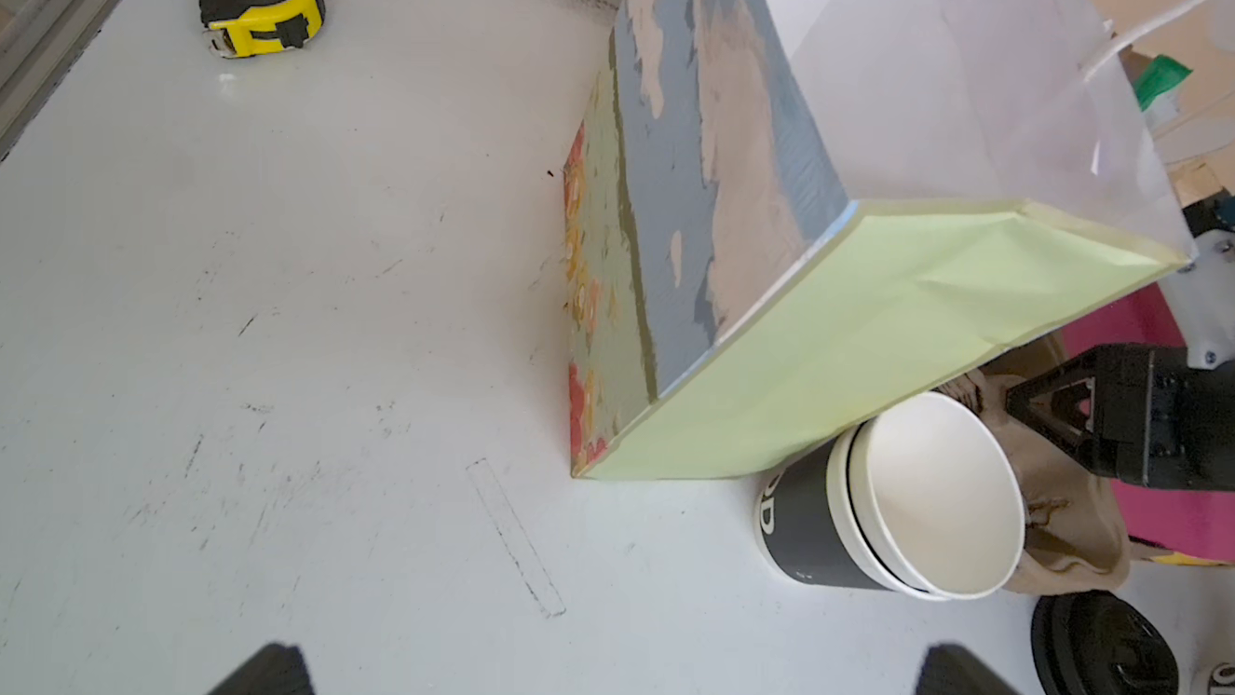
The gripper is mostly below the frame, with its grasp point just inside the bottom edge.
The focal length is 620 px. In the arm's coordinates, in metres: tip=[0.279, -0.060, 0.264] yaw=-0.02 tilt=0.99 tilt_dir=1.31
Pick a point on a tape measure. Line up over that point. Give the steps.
Tape measure: at (262, 10)
Where the gripper would land: (442, 675)
Error right in the picture ~ -0.152 m
Error up in the picture ~ 0.337 m
Picture right, in the arm's axes = (cos(yaw), sin(yaw)) = (cos(-0.02), sin(-0.02)) = (1.000, -0.020)
Picture up, in the arm's axes = (-sin(yaw), cos(yaw)) = (0.020, 1.000)
Move = error right * picture right + error up * picture up = -0.152 * (1.000, -0.020) + 0.337 * (0.020, 1.000) = (-0.145, 0.340) m
Goal = tip + move = (0.279, -0.060) + (-0.145, 0.340) = (0.134, 0.280) m
Length of the move = sqrt((-0.145)**2 + 0.340**2) = 0.370 m
Lined up already (within 0.02 m)? 0.370 >= 0.02, so no
